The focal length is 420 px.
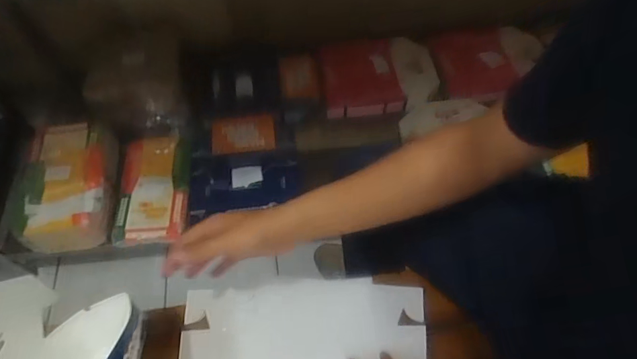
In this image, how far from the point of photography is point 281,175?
45.91 inches

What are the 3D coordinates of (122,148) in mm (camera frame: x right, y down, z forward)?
(-593, -92, 1282)

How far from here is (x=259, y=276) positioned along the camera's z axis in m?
0.674

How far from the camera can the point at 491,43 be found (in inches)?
51.56

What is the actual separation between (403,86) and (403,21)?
0.862 feet

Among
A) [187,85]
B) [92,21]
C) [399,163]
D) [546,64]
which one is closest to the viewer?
[546,64]

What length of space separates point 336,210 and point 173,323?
1.068 feet

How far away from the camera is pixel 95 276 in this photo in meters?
1.271

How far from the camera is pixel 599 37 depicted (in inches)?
15.65

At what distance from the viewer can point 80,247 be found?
109.1cm

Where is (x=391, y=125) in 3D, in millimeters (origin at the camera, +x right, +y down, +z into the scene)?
(227, -168, 1320)

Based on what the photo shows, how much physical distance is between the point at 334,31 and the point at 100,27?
694 mm

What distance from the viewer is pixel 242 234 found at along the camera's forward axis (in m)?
0.500

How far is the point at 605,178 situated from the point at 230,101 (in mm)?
1079

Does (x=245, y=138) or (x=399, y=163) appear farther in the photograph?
(x=245, y=138)

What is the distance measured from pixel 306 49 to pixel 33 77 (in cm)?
93.3

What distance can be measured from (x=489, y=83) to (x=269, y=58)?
2.214ft

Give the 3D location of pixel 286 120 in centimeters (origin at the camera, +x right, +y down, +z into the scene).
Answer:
(-9.7, -18.1, 128.7)

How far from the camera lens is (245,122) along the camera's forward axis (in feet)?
4.202

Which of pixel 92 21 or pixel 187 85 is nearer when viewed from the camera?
pixel 92 21

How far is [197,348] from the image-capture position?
622mm

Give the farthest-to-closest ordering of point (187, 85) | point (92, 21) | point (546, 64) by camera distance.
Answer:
point (187, 85)
point (92, 21)
point (546, 64)

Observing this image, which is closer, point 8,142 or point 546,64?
point 546,64
